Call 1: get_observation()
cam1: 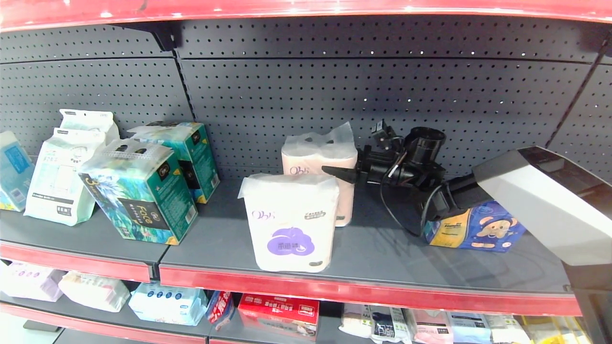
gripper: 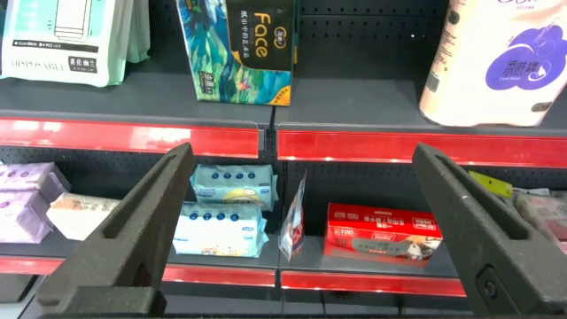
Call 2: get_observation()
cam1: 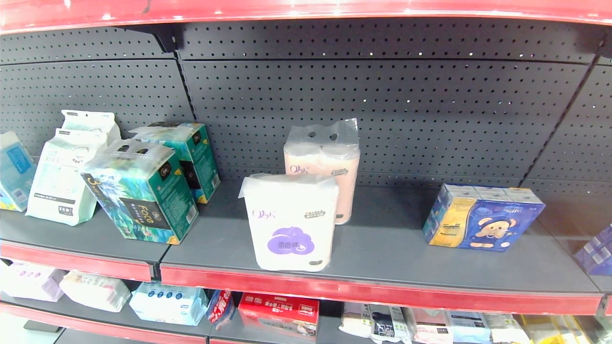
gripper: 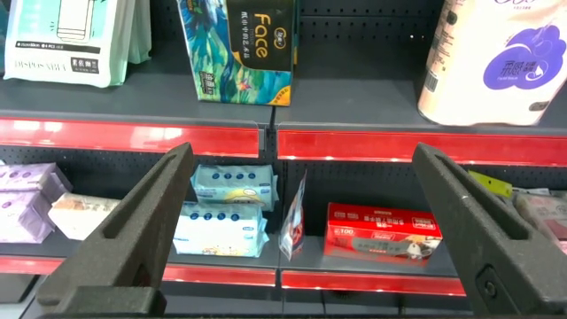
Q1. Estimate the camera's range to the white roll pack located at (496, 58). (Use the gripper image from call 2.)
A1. 330 millimetres.

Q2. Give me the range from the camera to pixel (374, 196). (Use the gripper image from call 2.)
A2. 793 millimetres.

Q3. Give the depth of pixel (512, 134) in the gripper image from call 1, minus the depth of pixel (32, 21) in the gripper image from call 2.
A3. -88 millimetres.

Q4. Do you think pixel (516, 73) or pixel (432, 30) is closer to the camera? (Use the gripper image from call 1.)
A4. Pixel (516, 73).

